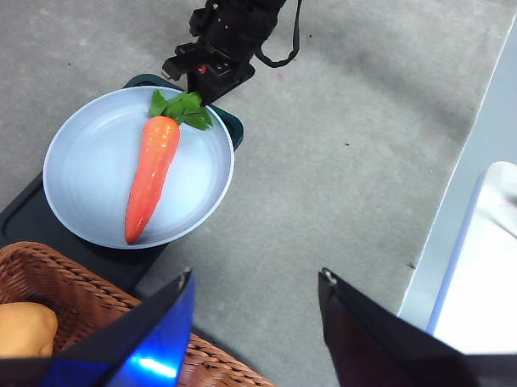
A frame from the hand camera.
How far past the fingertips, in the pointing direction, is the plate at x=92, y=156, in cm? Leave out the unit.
32.1
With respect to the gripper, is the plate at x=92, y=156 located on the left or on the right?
left
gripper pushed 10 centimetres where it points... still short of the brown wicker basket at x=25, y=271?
yes
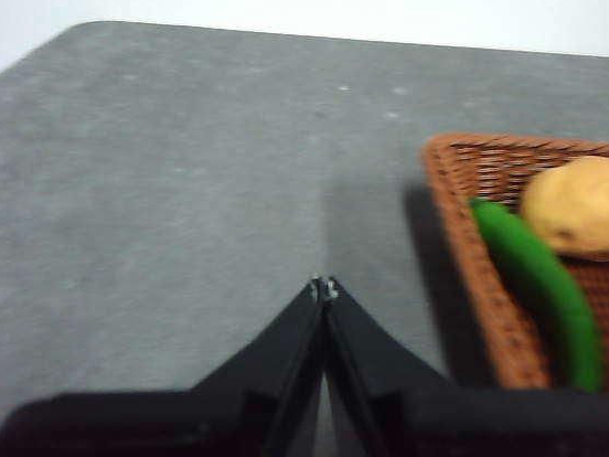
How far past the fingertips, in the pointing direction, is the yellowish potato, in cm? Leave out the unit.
15.0
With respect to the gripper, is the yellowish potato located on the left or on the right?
right
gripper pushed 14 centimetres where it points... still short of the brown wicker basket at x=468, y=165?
yes
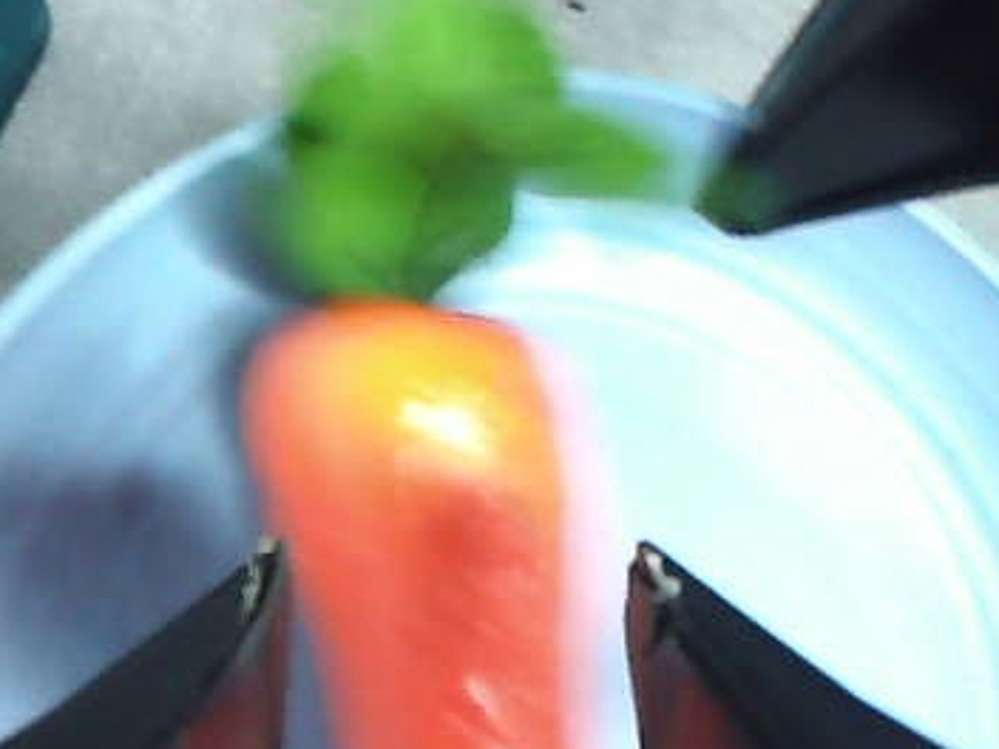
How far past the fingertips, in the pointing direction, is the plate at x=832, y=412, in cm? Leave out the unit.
13.5
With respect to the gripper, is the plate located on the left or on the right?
right
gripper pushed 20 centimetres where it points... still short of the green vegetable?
no
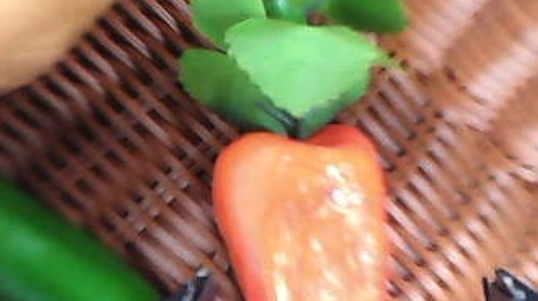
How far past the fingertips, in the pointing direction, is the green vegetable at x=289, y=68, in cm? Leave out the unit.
2.3
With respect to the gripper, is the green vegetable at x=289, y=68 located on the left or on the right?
left
